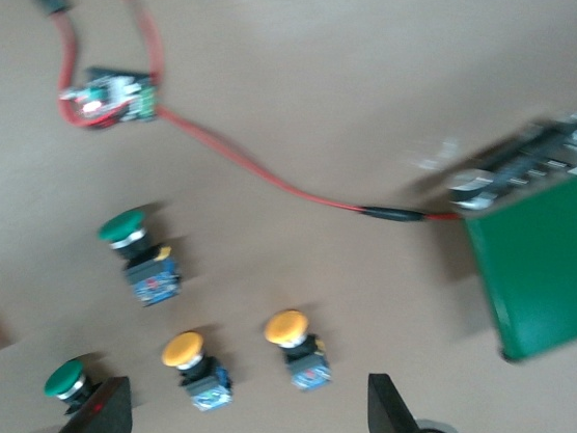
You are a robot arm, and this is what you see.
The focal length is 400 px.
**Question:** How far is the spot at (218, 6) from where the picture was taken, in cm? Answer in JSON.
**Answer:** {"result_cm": 29.7}

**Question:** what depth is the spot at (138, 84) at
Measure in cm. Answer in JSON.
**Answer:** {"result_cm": 29.9}

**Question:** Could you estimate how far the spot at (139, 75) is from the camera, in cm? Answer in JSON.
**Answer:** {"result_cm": 30.3}

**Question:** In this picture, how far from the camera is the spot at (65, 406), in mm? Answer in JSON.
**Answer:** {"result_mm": 404}

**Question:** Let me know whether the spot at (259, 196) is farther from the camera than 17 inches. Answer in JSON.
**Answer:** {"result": false}

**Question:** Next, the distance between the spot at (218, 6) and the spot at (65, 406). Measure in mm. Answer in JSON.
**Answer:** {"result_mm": 411}

